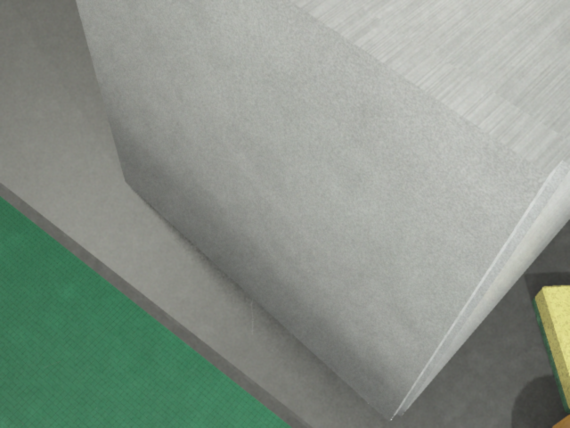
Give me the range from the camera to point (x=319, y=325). 43.1 centimetres.
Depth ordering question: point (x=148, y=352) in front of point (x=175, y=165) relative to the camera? No.
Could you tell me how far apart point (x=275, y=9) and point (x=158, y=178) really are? 24.5 centimetres.
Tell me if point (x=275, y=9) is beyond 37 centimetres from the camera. No.
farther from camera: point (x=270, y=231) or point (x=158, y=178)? Point (x=158, y=178).
